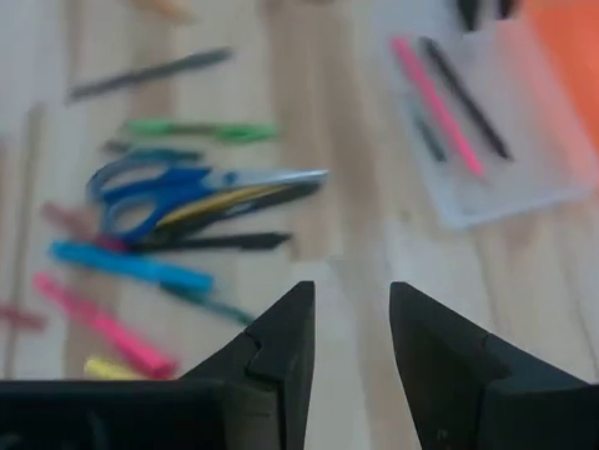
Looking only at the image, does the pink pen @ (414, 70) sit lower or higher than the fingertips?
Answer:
The pink pen @ (414, 70) is higher in the image.
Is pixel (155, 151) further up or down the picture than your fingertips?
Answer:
In the picture, pixel (155, 151) appears further up.
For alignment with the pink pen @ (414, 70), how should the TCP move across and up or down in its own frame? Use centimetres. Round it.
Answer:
It's 8cm right and 6cm up in the gripper's frame.
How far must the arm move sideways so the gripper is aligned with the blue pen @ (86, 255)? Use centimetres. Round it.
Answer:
That's 19cm left.
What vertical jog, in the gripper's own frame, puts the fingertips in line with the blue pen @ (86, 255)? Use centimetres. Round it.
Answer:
For the arm to point straight at the blue pen @ (86, 255), its up/down shift in the gripper's own frame is 7cm down.
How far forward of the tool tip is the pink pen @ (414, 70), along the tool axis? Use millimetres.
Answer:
Estimated 316mm.
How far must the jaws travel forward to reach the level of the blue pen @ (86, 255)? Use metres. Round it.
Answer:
Looks like 0.19m.
